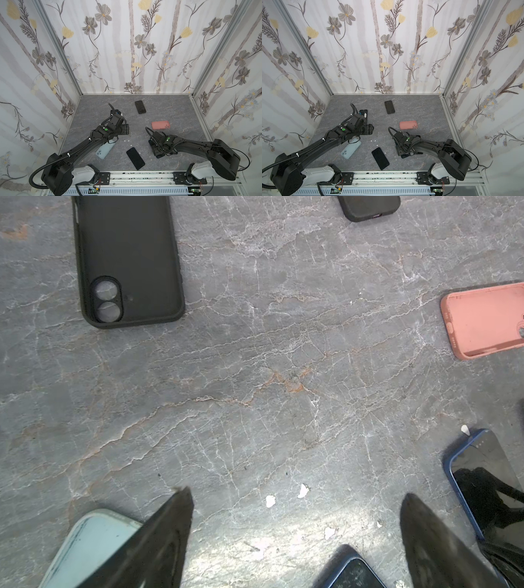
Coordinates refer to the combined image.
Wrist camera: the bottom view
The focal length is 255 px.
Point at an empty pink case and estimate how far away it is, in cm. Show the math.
Position in the image: (494, 319)
Opposite edges: (487, 287), (504, 350)
Size in the image = sqrt((504 - 487)^2 + (350 - 287)^2) = 65 px
Physical size ≈ 7.6 cm
Depth = focal length * physical size / size in the image = 255 * 7.6 / 65 = 29.8 cm
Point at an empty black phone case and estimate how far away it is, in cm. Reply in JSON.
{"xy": [126, 241], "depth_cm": 22.1}
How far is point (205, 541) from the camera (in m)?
0.201
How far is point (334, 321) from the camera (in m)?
0.262
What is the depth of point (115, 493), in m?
0.192
